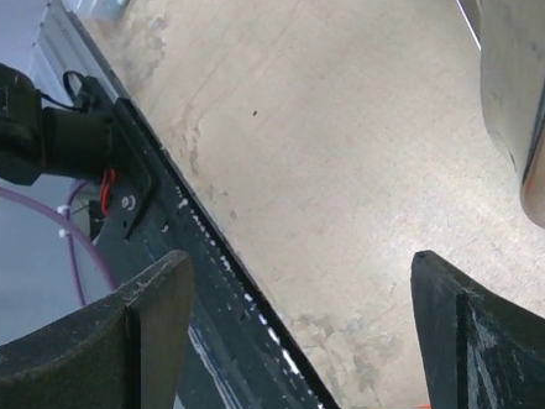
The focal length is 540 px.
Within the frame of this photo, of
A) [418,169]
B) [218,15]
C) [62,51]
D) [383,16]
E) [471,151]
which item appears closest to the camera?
[471,151]

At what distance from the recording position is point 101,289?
530mm

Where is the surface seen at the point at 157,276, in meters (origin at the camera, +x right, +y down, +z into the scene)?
(-0.025, 0.016, 0.122)

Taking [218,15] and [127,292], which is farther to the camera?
[218,15]

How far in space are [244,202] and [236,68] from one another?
0.341 feet

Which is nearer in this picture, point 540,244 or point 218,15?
point 540,244

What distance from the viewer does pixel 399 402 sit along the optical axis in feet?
0.918

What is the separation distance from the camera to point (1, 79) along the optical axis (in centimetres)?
44.2

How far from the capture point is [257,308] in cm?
36.6

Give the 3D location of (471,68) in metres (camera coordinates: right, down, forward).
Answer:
(0.101, -0.069, 0.266)

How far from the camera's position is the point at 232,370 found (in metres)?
0.377

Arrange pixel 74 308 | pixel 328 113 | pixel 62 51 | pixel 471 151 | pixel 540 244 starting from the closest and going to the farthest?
pixel 540 244 → pixel 471 151 → pixel 328 113 → pixel 74 308 → pixel 62 51

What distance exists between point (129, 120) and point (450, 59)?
0.331 meters

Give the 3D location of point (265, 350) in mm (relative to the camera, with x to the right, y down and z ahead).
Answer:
(-4, 96, 356)

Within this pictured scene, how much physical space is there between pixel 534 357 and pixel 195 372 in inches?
14.10

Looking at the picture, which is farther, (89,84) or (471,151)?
(89,84)

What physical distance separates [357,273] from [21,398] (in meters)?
0.258

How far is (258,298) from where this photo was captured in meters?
0.369

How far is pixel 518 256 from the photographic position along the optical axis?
0.239m

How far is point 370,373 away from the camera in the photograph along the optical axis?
0.295 metres

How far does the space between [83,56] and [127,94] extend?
0.126 m

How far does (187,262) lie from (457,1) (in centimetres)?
21.3

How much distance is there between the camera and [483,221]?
253 mm
